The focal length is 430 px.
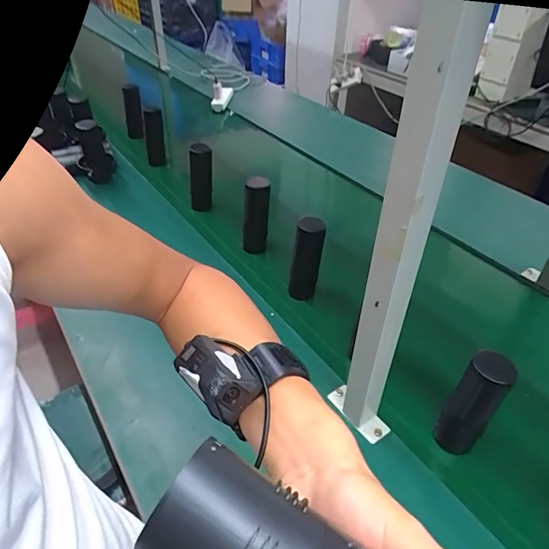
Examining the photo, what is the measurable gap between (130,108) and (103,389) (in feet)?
3.52

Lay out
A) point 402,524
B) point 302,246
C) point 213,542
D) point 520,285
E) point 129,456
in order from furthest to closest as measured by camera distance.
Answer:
point 520,285 > point 302,246 > point 129,456 > point 402,524 > point 213,542

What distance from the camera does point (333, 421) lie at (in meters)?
0.27

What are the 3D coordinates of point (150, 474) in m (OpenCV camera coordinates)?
(-0.170, 0.275, 0.591)

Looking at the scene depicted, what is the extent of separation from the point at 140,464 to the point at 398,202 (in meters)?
0.49

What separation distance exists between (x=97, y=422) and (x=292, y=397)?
0.47 metres

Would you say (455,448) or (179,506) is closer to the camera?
(179,506)

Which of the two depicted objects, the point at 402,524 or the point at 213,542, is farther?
the point at 402,524

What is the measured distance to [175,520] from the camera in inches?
7.06

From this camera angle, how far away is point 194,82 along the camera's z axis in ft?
6.73

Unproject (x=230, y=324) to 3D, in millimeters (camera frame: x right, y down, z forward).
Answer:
(-35, 40, 340)

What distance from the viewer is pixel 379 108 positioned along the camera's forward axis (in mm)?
2274

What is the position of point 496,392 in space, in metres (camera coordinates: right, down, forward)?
(0.274, 0.145, 0.529)

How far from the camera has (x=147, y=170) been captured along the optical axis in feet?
4.52

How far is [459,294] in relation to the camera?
113.4cm

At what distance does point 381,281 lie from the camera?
1.547ft

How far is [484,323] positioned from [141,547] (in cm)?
113.6

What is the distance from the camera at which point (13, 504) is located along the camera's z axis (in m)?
0.24

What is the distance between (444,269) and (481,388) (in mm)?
643

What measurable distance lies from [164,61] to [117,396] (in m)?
1.98

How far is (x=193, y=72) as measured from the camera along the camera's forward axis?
2.06 m

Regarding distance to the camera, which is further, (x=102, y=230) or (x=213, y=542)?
(x=102, y=230)

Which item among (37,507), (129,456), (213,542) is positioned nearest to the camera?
(213,542)
